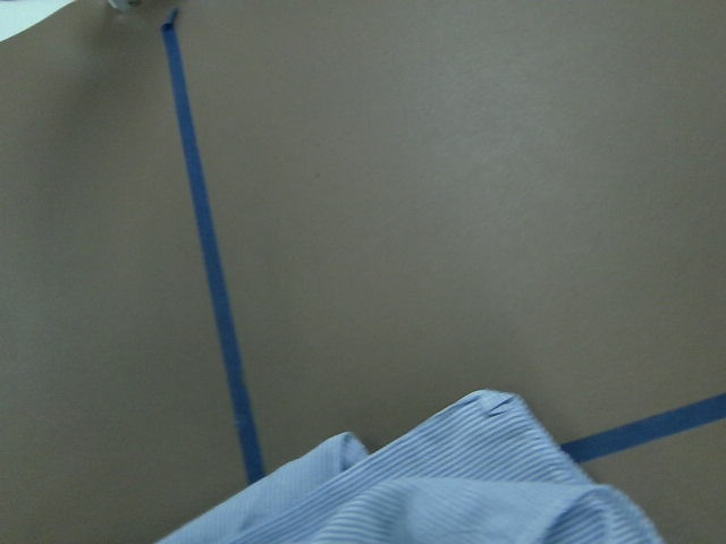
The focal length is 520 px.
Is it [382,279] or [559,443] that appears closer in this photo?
[559,443]

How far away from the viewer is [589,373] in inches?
9.84

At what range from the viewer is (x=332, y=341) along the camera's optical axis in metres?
0.282

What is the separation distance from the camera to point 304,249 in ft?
0.992

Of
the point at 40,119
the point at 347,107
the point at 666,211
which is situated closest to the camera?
the point at 666,211

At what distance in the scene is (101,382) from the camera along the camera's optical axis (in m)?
0.301

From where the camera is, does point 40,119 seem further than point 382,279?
Yes

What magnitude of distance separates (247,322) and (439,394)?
4.45 inches

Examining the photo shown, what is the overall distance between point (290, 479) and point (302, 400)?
3.9 cm

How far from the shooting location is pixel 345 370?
0.903ft

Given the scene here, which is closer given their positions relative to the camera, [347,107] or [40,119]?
[347,107]

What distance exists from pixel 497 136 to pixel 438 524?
206 mm

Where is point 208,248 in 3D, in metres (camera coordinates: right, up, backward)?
(-0.094, 0.013, -0.315)

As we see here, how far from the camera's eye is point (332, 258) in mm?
297

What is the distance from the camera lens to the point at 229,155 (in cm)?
33.4

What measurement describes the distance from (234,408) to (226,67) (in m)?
0.227

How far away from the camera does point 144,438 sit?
0.286 metres

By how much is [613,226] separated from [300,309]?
0.171 meters

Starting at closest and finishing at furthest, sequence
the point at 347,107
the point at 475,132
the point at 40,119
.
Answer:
1. the point at 475,132
2. the point at 347,107
3. the point at 40,119

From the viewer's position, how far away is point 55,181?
1.165 ft

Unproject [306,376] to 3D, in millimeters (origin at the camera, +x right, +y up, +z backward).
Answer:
(-31, -57, -278)

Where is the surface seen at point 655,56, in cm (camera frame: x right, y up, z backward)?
(16.5, 12.2, -29.7)

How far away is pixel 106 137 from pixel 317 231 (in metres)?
0.172
